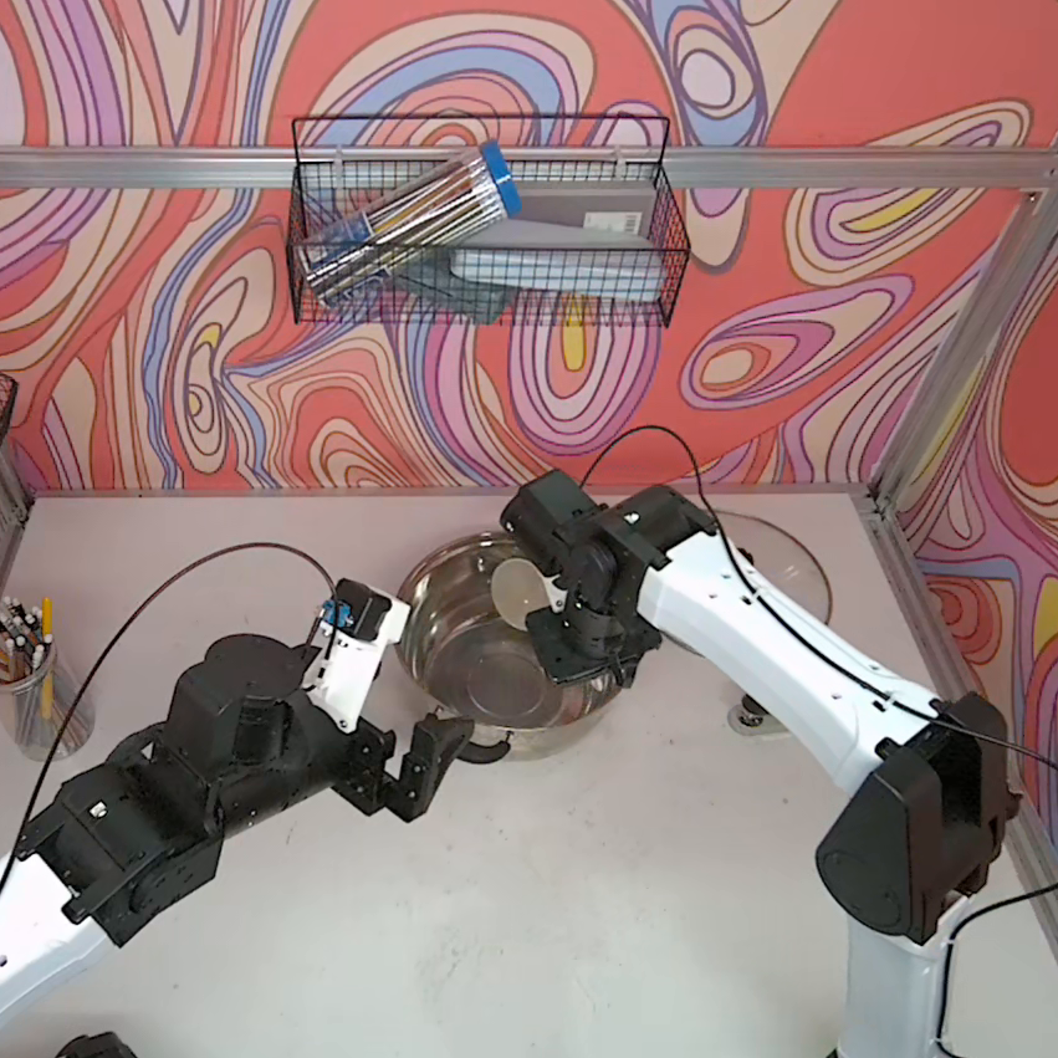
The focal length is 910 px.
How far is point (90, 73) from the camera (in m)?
0.86
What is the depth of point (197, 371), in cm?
112.4
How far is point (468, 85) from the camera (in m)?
0.88
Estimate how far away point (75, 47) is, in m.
0.85
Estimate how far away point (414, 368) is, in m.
1.13
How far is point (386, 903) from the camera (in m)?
0.88
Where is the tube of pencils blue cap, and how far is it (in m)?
(341, 264), 0.822 m
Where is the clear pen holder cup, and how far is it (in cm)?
(14, 658), 87.4 cm
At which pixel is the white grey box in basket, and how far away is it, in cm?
(565, 238), 89.7 cm
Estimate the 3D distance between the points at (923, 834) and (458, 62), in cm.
76.5
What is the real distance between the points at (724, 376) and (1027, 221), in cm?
33.5
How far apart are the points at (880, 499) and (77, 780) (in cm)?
114.2
